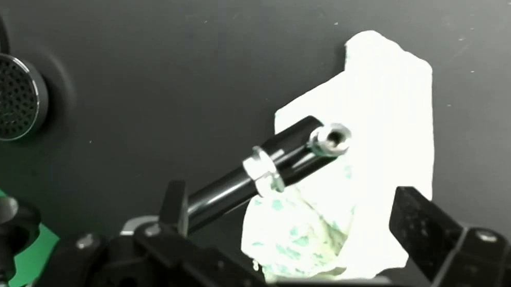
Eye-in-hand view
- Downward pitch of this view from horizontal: 77 degrees
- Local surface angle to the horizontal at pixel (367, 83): 9 degrees
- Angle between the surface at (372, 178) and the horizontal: 16 degrees
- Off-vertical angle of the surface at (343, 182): 70 degrees
